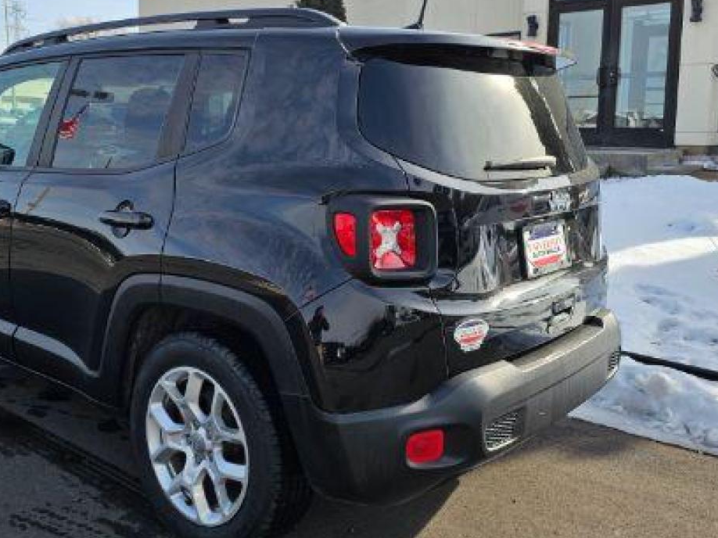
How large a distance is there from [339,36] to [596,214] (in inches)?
56.5

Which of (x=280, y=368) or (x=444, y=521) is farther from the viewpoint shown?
(x=444, y=521)

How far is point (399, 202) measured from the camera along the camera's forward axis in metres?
2.53

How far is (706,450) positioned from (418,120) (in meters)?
2.40

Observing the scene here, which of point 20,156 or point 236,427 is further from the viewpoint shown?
point 20,156

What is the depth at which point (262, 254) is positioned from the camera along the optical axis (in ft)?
8.70

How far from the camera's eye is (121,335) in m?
3.13

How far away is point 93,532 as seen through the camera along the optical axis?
307 cm

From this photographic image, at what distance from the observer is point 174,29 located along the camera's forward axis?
3.47 meters

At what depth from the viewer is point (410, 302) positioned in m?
2.54

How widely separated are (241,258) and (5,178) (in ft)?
5.45

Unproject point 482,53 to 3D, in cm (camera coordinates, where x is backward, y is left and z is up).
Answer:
(-303, -46, 82)

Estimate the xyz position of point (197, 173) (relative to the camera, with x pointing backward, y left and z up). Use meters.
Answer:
(-2.90, 0.59, 0.35)

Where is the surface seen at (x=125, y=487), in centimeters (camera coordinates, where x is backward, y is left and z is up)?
(-343, 100, -93)

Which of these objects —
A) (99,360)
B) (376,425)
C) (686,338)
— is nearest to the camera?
(376,425)

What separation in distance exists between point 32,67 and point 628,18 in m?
13.6

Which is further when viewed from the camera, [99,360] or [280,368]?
[99,360]

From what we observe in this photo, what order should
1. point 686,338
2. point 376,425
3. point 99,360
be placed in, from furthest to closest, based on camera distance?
point 686,338 → point 99,360 → point 376,425

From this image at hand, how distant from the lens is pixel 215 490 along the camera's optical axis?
117 inches

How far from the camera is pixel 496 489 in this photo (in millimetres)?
3591

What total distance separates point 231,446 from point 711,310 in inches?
168

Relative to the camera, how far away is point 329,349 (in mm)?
2543

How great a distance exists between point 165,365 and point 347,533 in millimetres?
964
